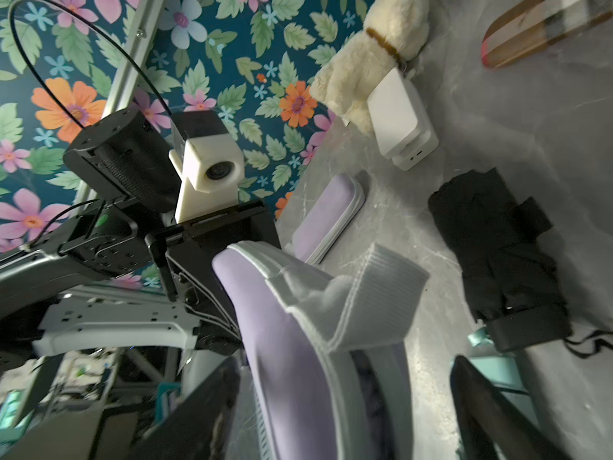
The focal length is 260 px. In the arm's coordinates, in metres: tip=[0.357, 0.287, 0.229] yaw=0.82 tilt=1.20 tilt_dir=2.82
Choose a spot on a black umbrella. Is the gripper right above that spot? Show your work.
Black umbrella: pixel (494, 247)
Where the gripper would land: (514, 384)
Offset right in the image ≈ 0.022 m (as if seen from straight overhead; perspective puts the point's pixel left of the landing spot)
Offset up in the image ≈ 0.097 m
Image right, in the arm's axes = (cos(yaw), sin(yaw)) = (cos(0.82), sin(0.82)) = (0.682, 0.731)
Image up, in the arm's axes = (-sin(yaw), cos(yaw)) = (-0.731, 0.682)
Move = offset right × image right + offset up × image up = 0.022 × (0.682, 0.731) + 0.097 × (-0.731, 0.682) = (-0.056, 0.082) m
Target = tip + move = (0.357, 0.287) + (-0.056, 0.082) = (0.301, 0.369) m
Length of the move = √((-0.056)² + 0.082²) = 0.099 m
Lined up (within 0.02 m)? 0.099 ≥ 0.02, so no
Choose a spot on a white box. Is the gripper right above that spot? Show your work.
White box: pixel (400, 115)
Where the gripper would land: (514, 384)
Offset right in the image ≈ -0.037 m
Offset up in the image ≈ 0.308 m
Image right, in the arm's axes = (cos(yaw), sin(yaw)) = (cos(0.82), sin(0.82)) = (0.682, 0.731)
Image up, in the arm's axes = (-sin(yaw), cos(yaw)) = (-0.731, 0.682)
Move = offset right × image right + offset up × image up = -0.037 × (0.682, 0.731) + 0.308 × (-0.731, 0.682) = (-0.250, 0.183) m
Target = tip + move = (0.357, 0.287) + (-0.250, 0.183) = (0.107, 0.470) m
Length of the move = √((-0.250)² + 0.183²) = 0.310 m
Lined up (within 0.02 m)? 0.310 ≥ 0.02, so no
